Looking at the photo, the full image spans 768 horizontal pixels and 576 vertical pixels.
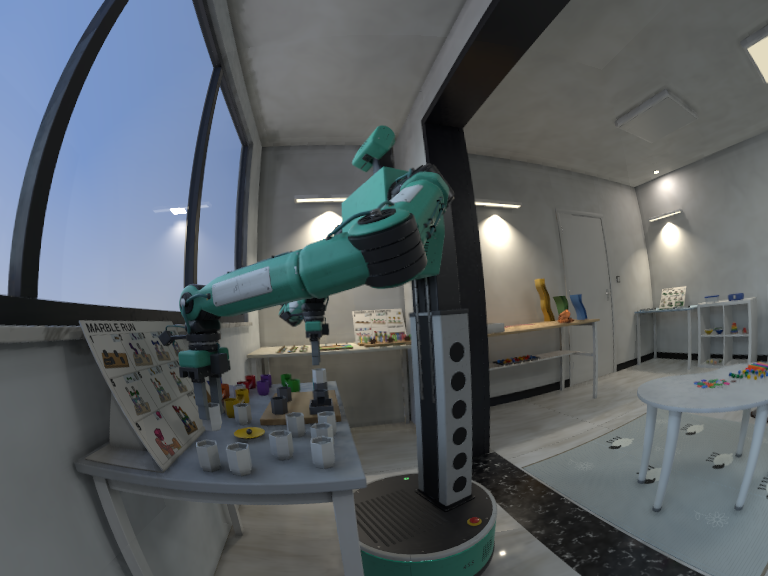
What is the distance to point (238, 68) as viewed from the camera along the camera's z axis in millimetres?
1565

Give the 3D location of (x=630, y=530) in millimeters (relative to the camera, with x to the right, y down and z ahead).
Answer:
(996, 980, 762)

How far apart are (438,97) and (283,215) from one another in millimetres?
1643

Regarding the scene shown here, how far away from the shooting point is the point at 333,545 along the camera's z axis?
3.427 feet

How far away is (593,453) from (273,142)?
11.499 ft

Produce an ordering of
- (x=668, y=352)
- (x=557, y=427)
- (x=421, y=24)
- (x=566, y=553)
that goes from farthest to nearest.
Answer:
1. (x=668, y=352)
2. (x=557, y=427)
3. (x=421, y=24)
4. (x=566, y=553)

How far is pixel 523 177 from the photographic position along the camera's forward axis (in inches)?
127.97

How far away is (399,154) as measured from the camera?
2.757m

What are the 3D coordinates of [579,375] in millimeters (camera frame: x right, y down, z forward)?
(2262, 1012, 3169)

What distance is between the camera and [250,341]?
2194 millimetres

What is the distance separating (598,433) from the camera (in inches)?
70.36

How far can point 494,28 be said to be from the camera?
3.636 feet

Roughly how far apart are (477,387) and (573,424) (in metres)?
1.015

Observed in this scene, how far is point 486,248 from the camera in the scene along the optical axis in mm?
3054

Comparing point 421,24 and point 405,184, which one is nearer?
point 405,184

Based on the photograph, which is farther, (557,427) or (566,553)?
(557,427)

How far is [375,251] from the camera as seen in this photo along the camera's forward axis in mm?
420

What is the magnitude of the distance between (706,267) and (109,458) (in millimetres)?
5199

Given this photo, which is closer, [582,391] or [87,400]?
[87,400]

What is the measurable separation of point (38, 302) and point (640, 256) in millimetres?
5440

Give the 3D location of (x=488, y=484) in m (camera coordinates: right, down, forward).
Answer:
(0.570, 1.071, 1.471)

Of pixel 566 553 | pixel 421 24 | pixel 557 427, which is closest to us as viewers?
pixel 566 553

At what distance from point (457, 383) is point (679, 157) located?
4.296 meters
